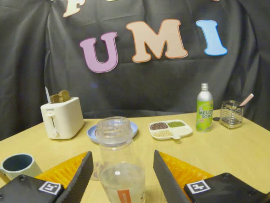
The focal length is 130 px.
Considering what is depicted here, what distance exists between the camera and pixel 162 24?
727 millimetres

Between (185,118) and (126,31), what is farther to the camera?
(126,31)

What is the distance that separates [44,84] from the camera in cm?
90.9

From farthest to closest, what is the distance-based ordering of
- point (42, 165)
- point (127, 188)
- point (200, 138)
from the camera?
point (200, 138)
point (42, 165)
point (127, 188)

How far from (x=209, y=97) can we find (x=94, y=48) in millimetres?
803

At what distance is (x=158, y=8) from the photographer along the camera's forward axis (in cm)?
71.3

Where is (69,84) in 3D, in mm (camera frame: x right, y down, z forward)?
(-493, -144, 924)

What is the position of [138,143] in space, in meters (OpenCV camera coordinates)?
(0.012, 0.153, 0.414)

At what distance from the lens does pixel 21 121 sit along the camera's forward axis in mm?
651

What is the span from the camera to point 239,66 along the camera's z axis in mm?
629

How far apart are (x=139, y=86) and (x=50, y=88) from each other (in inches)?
28.68

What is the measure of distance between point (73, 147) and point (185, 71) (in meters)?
0.73

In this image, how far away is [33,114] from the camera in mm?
768

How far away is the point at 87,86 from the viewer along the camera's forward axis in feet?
2.95

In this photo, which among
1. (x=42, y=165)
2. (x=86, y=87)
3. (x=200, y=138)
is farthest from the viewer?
(x=86, y=87)

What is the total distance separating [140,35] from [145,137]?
0.70 metres

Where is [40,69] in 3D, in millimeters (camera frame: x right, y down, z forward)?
(-758, -296, 861)

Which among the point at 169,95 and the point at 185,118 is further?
the point at 169,95

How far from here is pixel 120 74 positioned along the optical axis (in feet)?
2.74

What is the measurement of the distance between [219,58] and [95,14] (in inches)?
37.58

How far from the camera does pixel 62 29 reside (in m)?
0.86

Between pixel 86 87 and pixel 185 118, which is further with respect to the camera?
pixel 86 87

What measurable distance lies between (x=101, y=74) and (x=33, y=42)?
693mm
